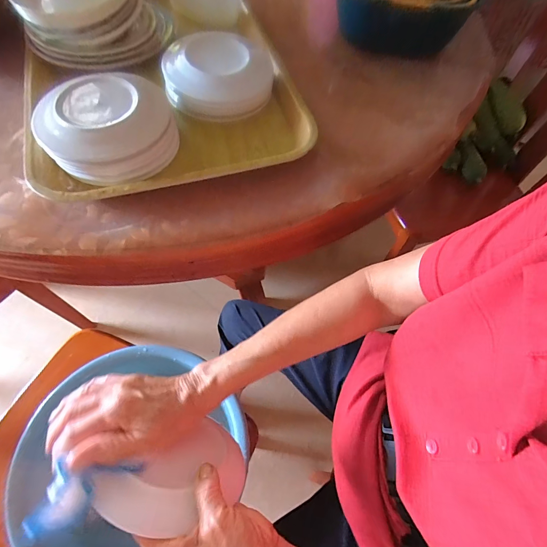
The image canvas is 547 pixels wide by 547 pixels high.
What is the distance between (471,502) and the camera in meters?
0.227

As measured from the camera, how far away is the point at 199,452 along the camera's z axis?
12.49 inches

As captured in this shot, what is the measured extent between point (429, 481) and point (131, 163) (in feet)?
1.443

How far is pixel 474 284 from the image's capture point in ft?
0.821

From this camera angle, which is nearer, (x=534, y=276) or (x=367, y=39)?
(x=534, y=276)

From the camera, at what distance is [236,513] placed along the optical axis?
0.825 feet

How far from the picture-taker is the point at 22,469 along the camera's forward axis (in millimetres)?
452

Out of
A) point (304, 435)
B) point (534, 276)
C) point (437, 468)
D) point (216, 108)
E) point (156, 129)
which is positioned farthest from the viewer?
point (304, 435)

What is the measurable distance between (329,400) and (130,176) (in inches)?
17.96

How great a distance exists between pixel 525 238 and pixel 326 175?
0.239 metres

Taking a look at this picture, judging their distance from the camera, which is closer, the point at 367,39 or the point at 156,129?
the point at 156,129

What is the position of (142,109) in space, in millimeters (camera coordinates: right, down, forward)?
(-151, -189, 397)

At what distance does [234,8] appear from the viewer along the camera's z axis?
22.85 inches

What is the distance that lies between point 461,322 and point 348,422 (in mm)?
195

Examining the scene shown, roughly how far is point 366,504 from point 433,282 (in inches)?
9.87

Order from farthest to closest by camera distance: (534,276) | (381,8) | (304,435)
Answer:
(304,435)
(381,8)
(534,276)

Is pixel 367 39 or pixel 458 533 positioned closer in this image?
pixel 458 533

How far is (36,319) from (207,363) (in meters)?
1.041

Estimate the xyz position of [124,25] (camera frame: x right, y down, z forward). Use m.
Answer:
(-0.206, -0.344, 0.483)

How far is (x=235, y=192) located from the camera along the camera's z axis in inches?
15.38

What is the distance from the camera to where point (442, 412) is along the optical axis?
274 millimetres

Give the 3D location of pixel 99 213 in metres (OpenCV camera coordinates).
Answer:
(-0.195, -0.065, 0.380)

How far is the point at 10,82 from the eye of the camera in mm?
490
